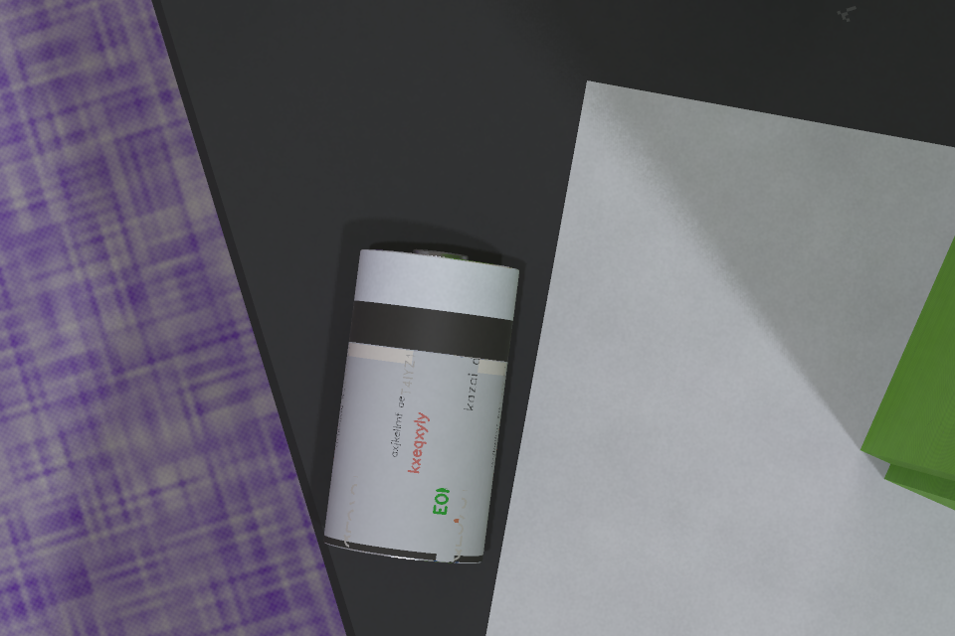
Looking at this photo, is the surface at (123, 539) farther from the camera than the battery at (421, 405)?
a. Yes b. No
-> a.
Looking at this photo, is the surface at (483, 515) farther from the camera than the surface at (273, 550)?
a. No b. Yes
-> a.
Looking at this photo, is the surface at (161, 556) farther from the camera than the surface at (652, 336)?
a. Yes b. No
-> a.
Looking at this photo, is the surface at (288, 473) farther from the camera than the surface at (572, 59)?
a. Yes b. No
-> a.
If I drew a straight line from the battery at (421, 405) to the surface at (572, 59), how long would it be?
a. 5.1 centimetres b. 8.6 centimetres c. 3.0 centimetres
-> b.
